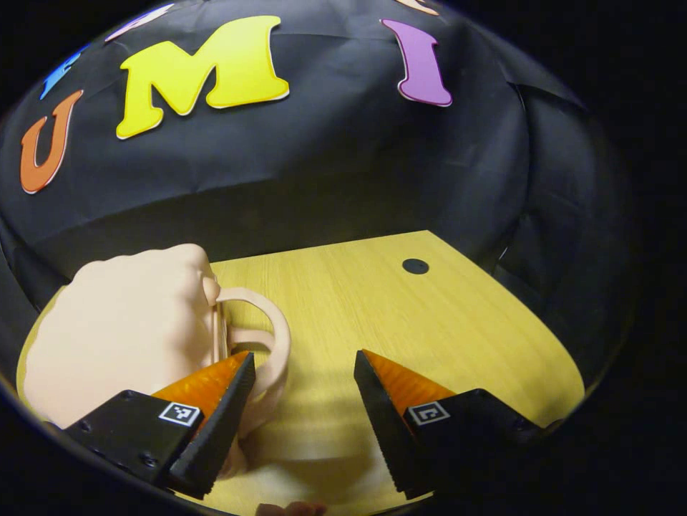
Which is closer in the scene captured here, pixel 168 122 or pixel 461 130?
pixel 168 122

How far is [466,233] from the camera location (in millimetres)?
587

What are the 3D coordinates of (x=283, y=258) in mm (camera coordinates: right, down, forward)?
(-118, 1, 432)

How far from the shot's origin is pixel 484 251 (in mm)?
646

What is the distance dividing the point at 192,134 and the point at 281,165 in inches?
6.97

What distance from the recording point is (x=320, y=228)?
0.456 m

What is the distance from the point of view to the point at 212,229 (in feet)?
1.228

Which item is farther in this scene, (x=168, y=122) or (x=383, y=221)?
(x=383, y=221)

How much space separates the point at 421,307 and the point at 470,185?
41.0cm

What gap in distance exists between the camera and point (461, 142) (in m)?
0.425

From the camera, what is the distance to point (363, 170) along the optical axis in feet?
1.351

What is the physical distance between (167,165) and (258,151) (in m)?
0.169

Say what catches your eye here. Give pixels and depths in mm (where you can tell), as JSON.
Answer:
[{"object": "wooden table", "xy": [426, 316], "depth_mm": 300}, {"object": "small peach suitcase", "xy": [124, 329]}]

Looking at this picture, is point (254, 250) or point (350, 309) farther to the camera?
point (254, 250)

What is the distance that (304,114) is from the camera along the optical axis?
0.314 metres

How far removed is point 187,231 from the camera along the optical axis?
0.354 m

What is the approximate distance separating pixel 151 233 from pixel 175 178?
0.460 ft

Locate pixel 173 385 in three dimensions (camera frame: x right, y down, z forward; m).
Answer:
(-0.079, 0.072, 0.069)
